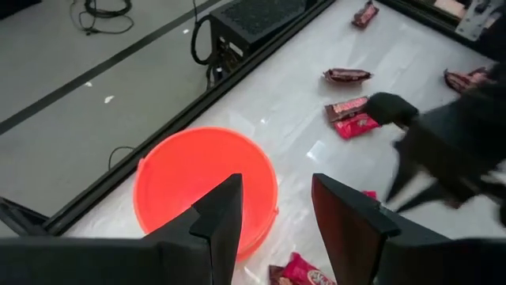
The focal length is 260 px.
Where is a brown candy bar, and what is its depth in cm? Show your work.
Position in the image: (337, 75)
Endpoints: (324, 75), (371, 75)
Apparent size = 371 − 324 = 47 px
Real size ≈ 9.6 cm
Distance = focal length × real size / apparent size = 260 × 9.6 / 47 = 53.1 cm
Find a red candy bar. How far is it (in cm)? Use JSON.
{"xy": [301, 272], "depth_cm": 32.8}
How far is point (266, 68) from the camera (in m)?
0.521
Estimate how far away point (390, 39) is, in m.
0.606
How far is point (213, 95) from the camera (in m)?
0.463
